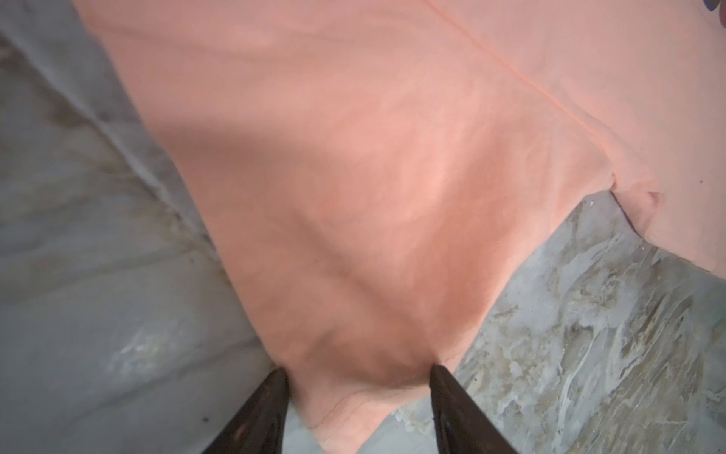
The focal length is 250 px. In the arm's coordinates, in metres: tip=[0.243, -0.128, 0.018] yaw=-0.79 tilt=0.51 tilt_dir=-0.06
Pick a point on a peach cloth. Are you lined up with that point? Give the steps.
Peach cloth: pixel (387, 140)
Going straight down, the gripper lands at: (351, 376)
Offset right in the picture ≈ 0.013 m
Offset up in the picture ≈ 0.083 m
Picture right, in the arm's axes = (cos(yaw), sin(yaw)) = (cos(-0.79), sin(-0.79)) = (0.704, -0.710)
Picture up, in the arm's axes = (-sin(yaw), cos(yaw)) = (0.710, 0.704)
Move = offset right × picture right + offset up × picture up = 0.013 × (0.704, -0.710) + 0.083 × (0.710, 0.704) = (0.068, 0.049) m
New position = tip + move = (0.243, -0.128) + (0.068, 0.049) = (0.311, -0.079) m
Length of the move = √(0.068² + 0.049²) = 0.084 m
Lined up (within 0.02 m)? 0.084 ≥ 0.02, so no
